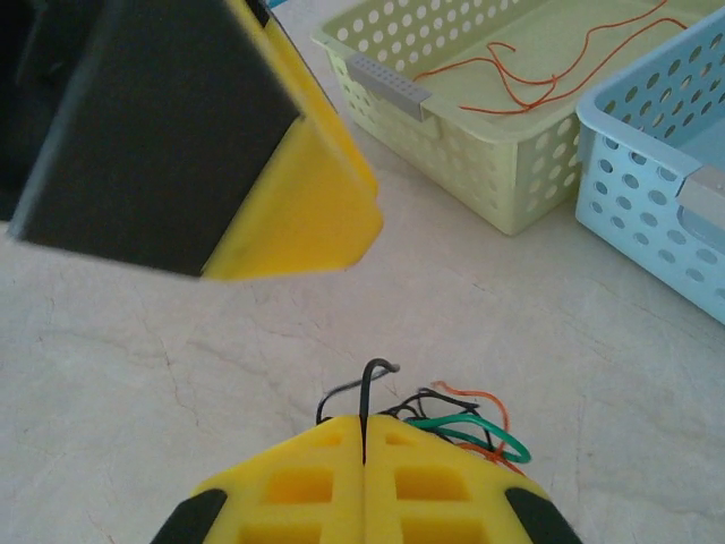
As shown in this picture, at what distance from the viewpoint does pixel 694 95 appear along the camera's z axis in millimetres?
257

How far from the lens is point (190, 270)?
0.265 feet

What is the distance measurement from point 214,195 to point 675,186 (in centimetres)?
19.7

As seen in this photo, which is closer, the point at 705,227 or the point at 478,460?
the point at 478,460

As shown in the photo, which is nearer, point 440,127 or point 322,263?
point 322,263

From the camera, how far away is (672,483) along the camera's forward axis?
0.184 m

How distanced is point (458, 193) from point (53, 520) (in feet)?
0.987

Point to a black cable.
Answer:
(365, 393)

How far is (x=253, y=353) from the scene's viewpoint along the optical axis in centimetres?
27.2

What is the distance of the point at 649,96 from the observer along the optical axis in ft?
0.759

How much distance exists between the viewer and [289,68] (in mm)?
130

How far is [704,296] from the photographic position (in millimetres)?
211

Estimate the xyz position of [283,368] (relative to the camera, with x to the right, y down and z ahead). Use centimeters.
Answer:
(-4.3, 5.6, 26.0)

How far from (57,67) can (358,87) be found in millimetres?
276

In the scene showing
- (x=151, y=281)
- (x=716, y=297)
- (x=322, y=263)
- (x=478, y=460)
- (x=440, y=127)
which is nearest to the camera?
(x=478, y=460)

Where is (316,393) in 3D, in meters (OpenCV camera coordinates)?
(-0.022, 0.066, 0.246)

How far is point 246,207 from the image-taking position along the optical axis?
0.078 m

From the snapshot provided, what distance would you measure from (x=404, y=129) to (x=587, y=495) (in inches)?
9.12
